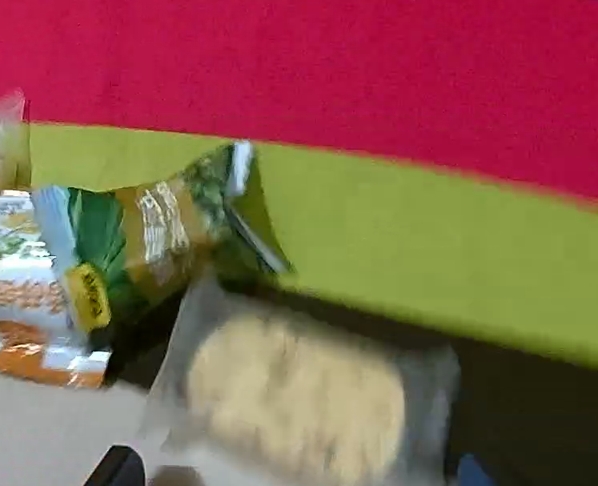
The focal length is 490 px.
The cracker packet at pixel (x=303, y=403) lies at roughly 12.6 cm from the camera.
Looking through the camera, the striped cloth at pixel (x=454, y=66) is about 13.4 cm away.
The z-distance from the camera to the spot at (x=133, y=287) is 13.2 cm.
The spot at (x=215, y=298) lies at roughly 14.6 cm from the camera.
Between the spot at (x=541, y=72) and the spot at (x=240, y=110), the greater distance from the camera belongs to the spot at (x=240, y=110).
